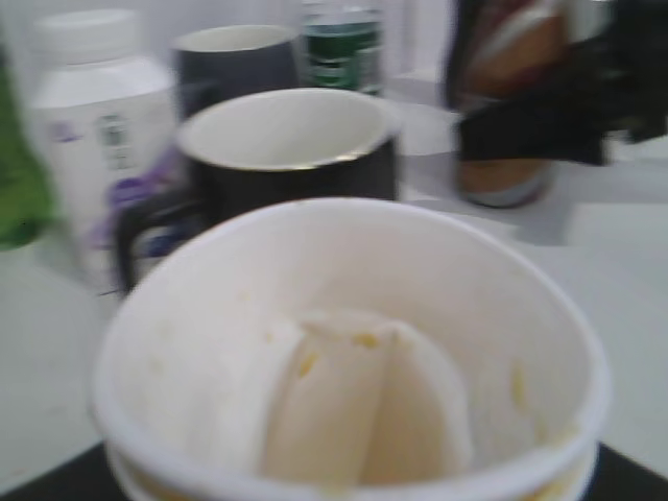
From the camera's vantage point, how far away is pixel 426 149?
37.3 cm

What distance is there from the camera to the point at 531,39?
0.239 meters

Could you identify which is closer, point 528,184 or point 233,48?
point 528,184

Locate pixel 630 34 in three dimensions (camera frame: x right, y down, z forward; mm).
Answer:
(124, -83, 217)

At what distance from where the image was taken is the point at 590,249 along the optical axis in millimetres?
251

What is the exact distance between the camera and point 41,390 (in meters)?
0.198

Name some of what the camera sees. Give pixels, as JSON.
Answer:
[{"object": "cup", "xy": [344, 354]}]

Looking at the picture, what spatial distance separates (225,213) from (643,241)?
20.6 cm

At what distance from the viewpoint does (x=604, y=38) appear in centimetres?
22.1

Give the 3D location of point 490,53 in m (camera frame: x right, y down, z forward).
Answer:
(0.076, -0.087, 0.252)

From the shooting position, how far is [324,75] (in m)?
0.362

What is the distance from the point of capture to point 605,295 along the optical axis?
0.222m

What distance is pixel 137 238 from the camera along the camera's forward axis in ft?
0.557

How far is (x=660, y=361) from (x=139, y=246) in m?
0.190

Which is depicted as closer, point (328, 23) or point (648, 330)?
point (648, 330)

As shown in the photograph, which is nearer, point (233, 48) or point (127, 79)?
point (127, 79)

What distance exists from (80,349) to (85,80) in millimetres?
110

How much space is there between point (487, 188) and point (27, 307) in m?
0.236
